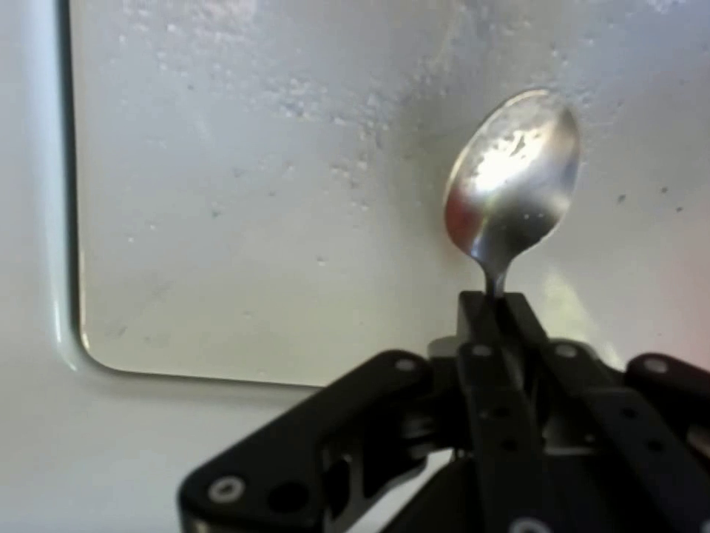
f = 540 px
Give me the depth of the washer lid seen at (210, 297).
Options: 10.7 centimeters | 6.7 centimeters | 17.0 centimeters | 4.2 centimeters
17.0 centimeters

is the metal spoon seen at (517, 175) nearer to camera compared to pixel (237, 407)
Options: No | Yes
Yes

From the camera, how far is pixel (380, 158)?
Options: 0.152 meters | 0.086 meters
0.152 meters

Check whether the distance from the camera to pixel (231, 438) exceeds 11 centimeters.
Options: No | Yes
Yes

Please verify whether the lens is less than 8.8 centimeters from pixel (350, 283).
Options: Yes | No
No

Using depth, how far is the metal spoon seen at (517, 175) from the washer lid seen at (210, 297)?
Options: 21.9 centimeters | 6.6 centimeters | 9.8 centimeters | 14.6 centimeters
9.8 centimeters

